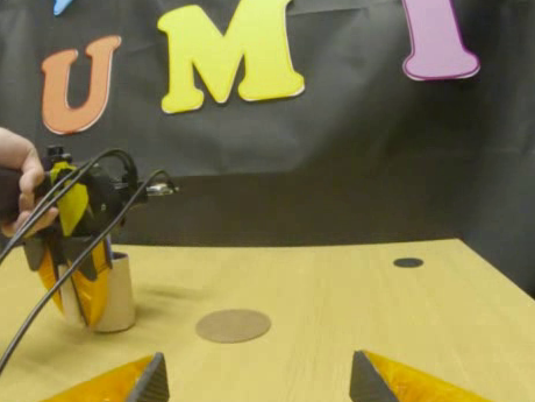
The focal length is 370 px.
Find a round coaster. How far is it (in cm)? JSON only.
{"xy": [229, 326], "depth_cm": 44.4}
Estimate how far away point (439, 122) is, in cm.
66.4
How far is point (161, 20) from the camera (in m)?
0.871
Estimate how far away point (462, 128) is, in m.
0.649
